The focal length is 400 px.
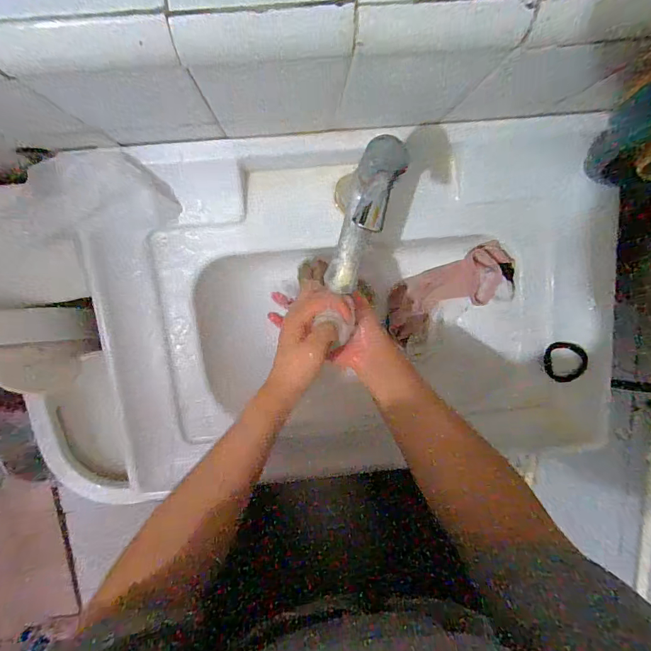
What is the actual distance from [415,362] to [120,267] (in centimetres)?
39.1

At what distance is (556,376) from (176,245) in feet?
1.605

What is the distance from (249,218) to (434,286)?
0.262 m

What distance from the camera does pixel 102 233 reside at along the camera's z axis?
0.429 meters

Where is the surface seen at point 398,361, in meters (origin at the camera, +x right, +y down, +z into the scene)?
(0.081, 0.040, 0.450)

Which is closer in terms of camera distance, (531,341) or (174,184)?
(174,184)

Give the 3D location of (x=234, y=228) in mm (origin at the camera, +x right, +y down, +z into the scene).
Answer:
(-104, -111, 462)

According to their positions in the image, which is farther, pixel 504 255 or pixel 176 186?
pixel 504 255

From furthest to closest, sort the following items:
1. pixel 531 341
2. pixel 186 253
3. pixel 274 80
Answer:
1. pixel 531 341
2. pixel 186 253
3. pixel 274 80

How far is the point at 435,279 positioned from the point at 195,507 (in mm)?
397

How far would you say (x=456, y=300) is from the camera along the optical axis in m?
0.545

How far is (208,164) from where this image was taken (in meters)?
0.430

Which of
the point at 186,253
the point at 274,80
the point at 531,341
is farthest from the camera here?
the point at 531,341

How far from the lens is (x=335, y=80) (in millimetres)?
399

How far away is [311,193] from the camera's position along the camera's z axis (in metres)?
0.462

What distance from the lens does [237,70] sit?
38.7 centimetres

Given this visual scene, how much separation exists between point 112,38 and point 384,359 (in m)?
0.388

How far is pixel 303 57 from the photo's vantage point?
0.388m

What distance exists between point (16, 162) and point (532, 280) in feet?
1.887

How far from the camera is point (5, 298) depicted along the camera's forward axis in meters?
0.526

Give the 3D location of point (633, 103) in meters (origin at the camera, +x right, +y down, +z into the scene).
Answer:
(0.252, -0.182, 0.330)

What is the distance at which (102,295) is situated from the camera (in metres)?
0.442

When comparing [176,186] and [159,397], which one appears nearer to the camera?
[176,186]
